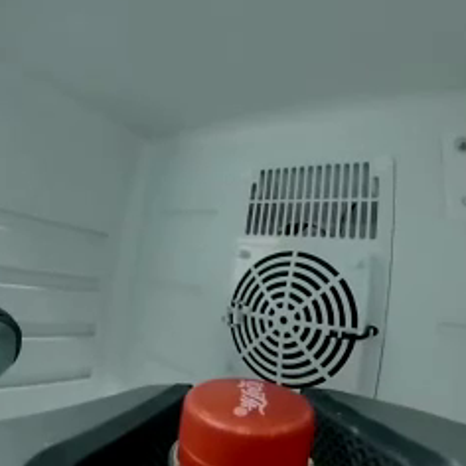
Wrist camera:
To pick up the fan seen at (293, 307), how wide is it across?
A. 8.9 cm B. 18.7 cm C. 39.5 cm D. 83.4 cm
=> A.
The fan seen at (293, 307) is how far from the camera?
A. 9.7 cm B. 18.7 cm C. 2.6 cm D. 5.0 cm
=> B.
